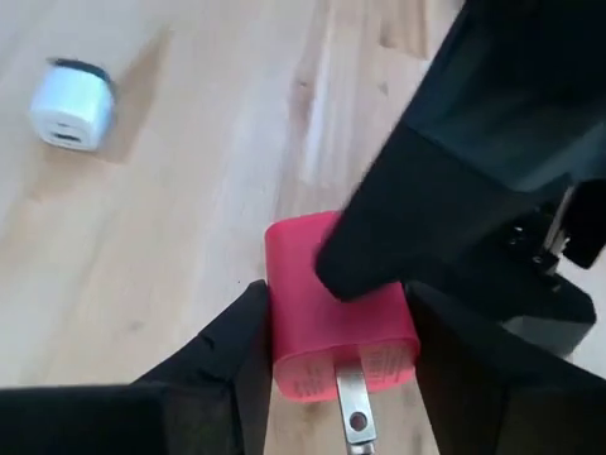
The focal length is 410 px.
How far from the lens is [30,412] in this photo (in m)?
0.036

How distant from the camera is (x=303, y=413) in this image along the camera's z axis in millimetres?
183

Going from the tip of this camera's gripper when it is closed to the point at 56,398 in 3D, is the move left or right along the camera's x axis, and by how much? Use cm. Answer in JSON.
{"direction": "left", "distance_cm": 3.4}

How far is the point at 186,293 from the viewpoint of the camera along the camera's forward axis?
0.643 ft

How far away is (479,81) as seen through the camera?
6.9 centimetres

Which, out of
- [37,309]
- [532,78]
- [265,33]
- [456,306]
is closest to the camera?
[532,78]

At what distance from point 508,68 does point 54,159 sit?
21.7 cm

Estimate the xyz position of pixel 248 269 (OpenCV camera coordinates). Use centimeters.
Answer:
(-2.8, 2.2, 21.0)

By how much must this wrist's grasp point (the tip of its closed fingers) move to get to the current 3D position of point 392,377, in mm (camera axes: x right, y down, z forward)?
(9, 18, -10)

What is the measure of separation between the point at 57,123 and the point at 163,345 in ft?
0.391

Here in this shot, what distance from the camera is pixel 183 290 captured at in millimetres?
197

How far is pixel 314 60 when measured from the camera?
299mm

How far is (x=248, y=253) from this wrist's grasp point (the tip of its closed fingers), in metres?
0.113

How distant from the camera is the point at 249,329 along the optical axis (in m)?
0.078

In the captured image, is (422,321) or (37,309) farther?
(37,309)

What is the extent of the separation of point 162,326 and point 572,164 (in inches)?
6.69

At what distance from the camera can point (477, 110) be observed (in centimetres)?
7.1

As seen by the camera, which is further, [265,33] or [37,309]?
[265,33]

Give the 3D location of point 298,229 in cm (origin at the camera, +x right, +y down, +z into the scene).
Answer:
(-0.1, 0.0, 10.5)

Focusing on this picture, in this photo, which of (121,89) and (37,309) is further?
(121,89)

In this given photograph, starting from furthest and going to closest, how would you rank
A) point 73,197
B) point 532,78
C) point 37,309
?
1. point 73,197
2. point 37,309
3. point 532,78

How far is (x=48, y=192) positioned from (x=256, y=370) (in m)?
0.177

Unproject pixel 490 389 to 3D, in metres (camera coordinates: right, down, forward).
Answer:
(0.030, 0.026, 0.064)

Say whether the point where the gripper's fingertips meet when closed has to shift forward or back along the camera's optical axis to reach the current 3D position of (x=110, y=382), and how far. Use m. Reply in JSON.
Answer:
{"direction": "forward", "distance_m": 0.062}

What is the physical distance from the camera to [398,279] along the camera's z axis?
0.080 metres

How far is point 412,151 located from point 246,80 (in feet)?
0.730
